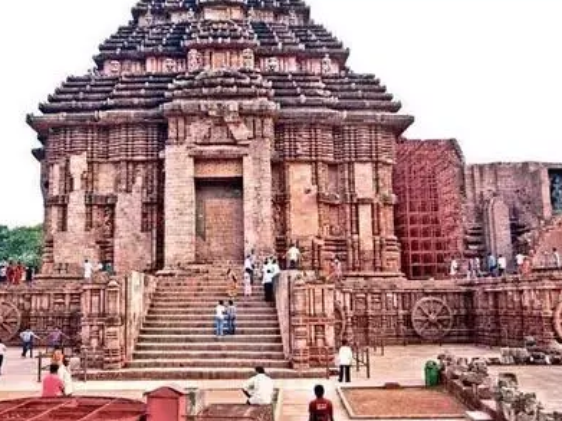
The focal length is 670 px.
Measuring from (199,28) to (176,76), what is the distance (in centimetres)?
425

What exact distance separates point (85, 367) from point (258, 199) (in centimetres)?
1168

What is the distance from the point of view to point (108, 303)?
16932 millimetres

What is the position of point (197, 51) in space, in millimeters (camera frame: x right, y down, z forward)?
(-3852, -7374, 30774)

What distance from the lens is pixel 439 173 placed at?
32.1 m

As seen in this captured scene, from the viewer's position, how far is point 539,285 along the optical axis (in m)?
20.6

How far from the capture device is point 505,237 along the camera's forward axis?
107 ft

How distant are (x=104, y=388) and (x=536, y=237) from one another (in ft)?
72.1

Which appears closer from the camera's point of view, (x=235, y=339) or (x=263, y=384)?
(x=263, y=384)

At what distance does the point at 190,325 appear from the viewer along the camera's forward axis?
61.9 feet

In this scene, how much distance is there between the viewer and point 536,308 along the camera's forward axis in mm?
20658

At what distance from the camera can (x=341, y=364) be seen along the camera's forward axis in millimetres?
15678

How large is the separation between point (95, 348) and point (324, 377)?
574 cm

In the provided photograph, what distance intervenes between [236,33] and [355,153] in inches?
326

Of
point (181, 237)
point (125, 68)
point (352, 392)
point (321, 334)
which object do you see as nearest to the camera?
point (352, 392)

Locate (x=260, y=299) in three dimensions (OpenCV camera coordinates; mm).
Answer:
(-616, 2689, 20456)

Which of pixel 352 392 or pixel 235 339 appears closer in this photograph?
pixel 352 392

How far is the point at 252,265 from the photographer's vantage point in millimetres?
23763

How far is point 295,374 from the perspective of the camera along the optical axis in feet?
53.3

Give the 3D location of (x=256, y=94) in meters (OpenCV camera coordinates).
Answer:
(-1.03, -4.88, 28.04)

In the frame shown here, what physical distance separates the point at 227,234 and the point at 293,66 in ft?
34.3

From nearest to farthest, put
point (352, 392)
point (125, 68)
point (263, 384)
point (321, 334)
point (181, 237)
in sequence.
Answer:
point (263, 384)
point (352, 392)
point (321, 334)
point (181, 237)
point (125, 68)

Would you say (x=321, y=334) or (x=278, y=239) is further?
(x=278, y=239)
